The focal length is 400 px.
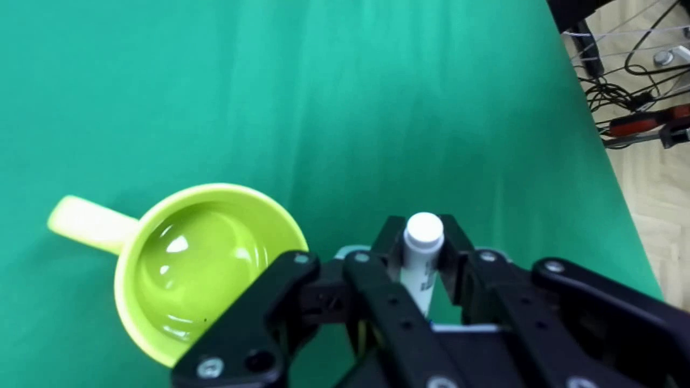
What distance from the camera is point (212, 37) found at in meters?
0.280

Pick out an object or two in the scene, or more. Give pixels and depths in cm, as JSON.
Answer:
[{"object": "floor", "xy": [657, 210], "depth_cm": 184.5}, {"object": "yellow-green mug", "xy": [199, 269], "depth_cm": 25.5}]

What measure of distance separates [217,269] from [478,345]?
20.4 cm

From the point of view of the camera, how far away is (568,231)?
417 mm

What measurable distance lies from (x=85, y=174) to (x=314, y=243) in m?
0.153

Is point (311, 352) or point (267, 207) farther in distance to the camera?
point (267, 207)

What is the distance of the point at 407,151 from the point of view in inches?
13.38

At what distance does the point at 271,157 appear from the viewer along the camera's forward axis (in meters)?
0.289

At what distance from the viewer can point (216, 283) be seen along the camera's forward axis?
25.8cm

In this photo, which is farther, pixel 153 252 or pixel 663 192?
pixel 663 192

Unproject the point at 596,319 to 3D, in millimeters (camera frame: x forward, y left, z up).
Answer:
(105, -66, -33)

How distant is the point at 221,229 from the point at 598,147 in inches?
16.78

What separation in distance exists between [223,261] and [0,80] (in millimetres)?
165

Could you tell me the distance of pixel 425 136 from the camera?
0.349 metres

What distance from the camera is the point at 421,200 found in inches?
13.43

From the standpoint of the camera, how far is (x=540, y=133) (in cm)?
41.4

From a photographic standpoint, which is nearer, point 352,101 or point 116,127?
point 116,127

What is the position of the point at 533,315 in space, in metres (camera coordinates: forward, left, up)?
(0.092, -0.043, -0.028)
